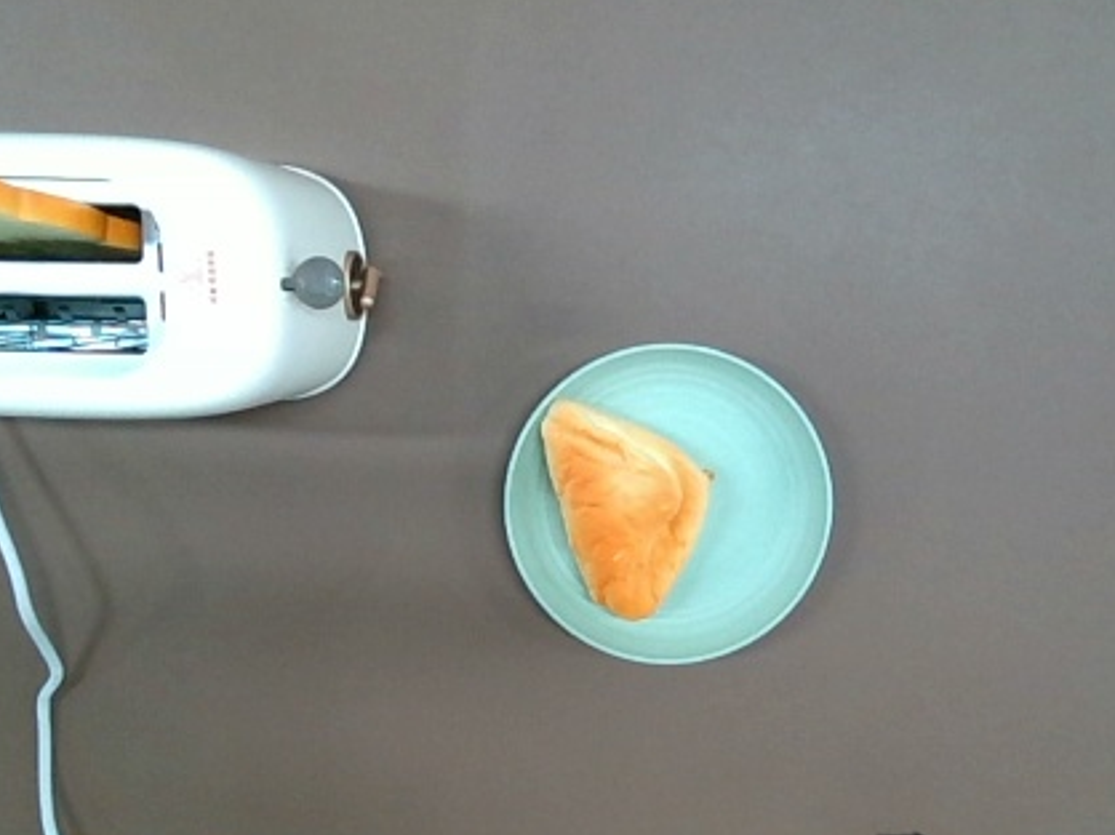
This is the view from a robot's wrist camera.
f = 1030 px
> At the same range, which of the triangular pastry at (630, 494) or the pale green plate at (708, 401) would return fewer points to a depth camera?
The triangular pastry.
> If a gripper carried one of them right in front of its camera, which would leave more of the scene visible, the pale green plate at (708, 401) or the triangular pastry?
The triangular pastry.
